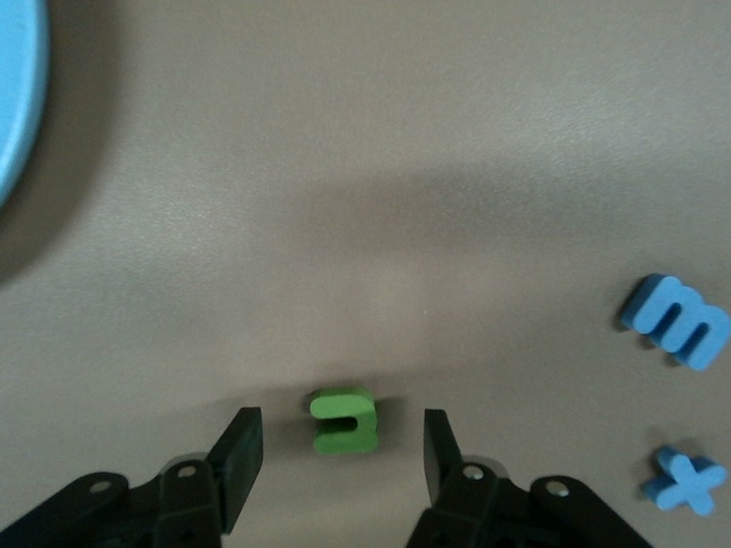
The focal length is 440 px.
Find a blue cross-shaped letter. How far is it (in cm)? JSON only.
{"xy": [687, 482], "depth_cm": 17.4}
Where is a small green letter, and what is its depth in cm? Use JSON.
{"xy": [346, 410], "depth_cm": 16.2}
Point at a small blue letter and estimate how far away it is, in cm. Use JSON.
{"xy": [666, 311], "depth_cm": 16.5}
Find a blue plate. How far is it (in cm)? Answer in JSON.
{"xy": [24, 105], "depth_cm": 12.2}
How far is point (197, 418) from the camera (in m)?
0.168
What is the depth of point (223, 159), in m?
0.155
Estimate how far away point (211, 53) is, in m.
0.149
